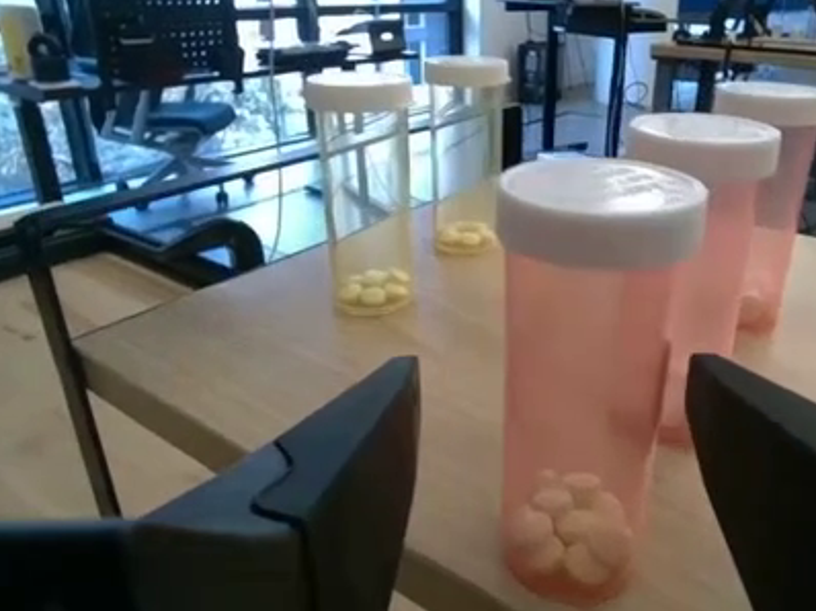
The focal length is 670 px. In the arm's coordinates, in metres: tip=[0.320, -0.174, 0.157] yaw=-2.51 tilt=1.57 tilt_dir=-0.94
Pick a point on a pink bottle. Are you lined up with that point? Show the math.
Pink bottle: pixel (587, 380)
Going straight down, the gripper lands at: (560, 504)
Error right in the image ~ 0.001 m
Error up in the image ~ -0.019 m (as if seen from straight overhead; perspective puts the point's pixel above the landing spot)
Image right, in the arm's axes = (cos(yaw), sin(yaw)) = (cos(-2.51), sin(-2.51)) = (-0.807, -0.590)
Image up, in the arm's axes = (-sin(yaw), cos(yaw)) = (0.590, -0.807)
Move = error right * image right + error up * image up = 0.001 * (-0.807, -0.590) + (-0.019) * (0.590, -0.807) = (-0.012, 0.015) m
New position = tip + move = (0.320, -0.174) + (-0.012, 0.015) = (0.308, -0.159) m
Distance to move = sqrt((-0.012)**2 + 0.015**2) = 0.019 m
Lined up (within 0.02 m)? 0.019 < 0.02, so yes
